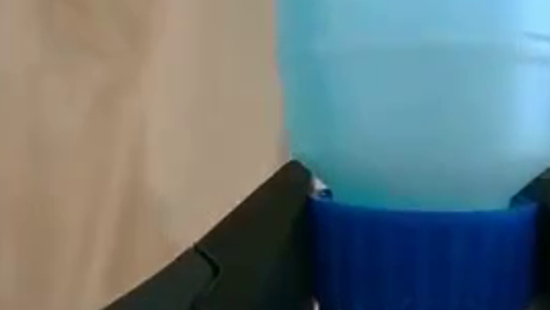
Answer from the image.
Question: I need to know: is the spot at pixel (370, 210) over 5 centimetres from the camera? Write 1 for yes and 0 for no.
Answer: 1

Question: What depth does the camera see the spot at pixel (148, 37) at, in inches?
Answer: 8.1 inches.

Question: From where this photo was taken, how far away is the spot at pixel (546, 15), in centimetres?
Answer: 7.9 centimetres.

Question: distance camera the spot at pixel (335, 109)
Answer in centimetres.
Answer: 8.4 centimetres.

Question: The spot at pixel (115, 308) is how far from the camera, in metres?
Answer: 0.066 metres.

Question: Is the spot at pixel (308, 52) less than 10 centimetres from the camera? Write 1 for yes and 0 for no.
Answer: 1

